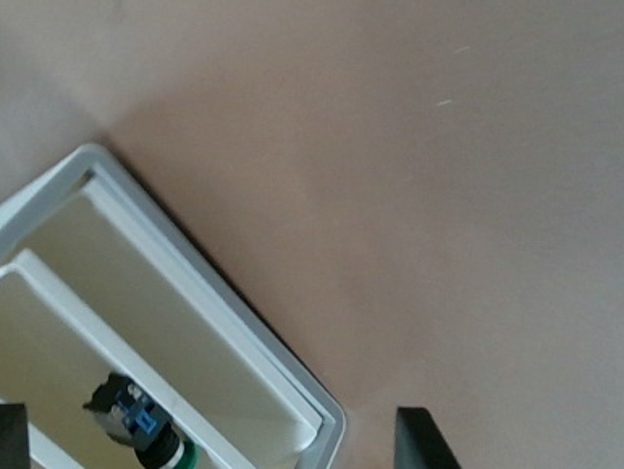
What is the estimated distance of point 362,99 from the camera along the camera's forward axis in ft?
0.915

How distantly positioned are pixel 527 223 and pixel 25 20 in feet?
0.952

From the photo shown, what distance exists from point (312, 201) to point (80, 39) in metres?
0.157

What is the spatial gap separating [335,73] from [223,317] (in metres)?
0.210

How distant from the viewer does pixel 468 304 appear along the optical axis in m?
0.340

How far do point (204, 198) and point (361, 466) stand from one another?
28.6 centimetres

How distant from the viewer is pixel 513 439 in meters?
0.406

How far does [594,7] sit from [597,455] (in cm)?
26.9

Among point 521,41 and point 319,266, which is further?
point 319,266

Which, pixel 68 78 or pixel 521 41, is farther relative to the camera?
pixel 68 78

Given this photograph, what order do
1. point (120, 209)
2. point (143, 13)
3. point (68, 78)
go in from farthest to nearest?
point (120, 209) > point (68, 78) > point (143, 13)

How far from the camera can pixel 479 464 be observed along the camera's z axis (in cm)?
44.6

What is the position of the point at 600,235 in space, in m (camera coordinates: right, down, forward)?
(0.120, 0.000, 0.274)

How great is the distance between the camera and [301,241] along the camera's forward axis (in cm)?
36.7

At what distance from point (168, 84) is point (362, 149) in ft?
0.364

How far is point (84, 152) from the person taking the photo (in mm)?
368

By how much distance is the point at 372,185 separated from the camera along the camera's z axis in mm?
311

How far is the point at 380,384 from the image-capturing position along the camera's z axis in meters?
0.432

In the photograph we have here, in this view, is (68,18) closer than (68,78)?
Yes

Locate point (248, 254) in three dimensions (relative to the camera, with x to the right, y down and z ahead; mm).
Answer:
(-41, 13, 400)

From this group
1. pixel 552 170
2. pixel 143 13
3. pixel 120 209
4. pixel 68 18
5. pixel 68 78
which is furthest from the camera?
pixel 120 209

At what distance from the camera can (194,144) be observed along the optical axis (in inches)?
13.77

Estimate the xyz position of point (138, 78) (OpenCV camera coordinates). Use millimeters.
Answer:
(-95, -86, 333)
